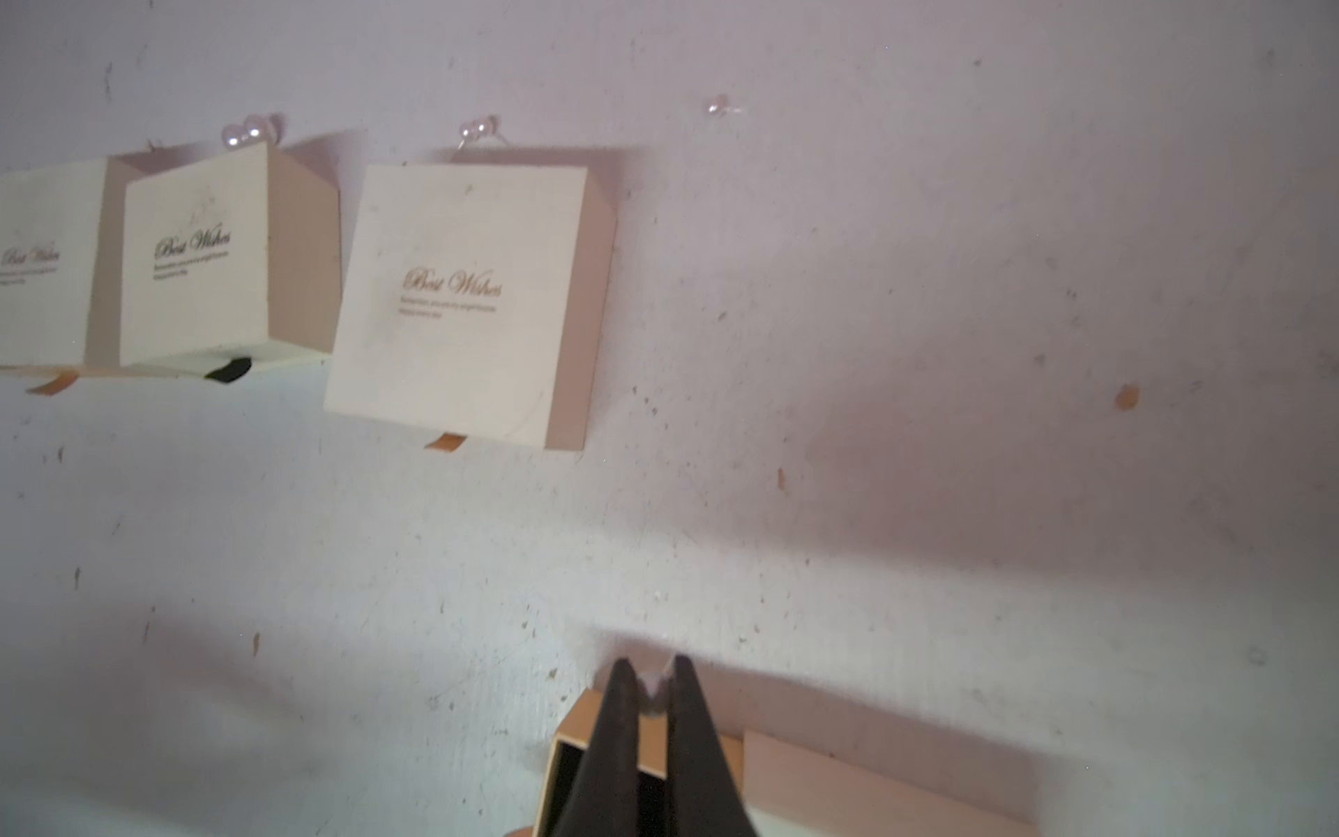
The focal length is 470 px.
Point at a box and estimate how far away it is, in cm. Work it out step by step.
Location: (471, 312)
Edges: (453, 433), (492, 165)
Size in pixels = √((492 - 453)² + (433 - 165)²) = 271 px
Real size ≈ 9.1 cm
Distance = focal length · real size / size in pixels = 470 · 9.1 / 271 = 15.8 cm
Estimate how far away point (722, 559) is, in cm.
17.3
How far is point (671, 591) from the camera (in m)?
0.176
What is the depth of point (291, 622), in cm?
21.1
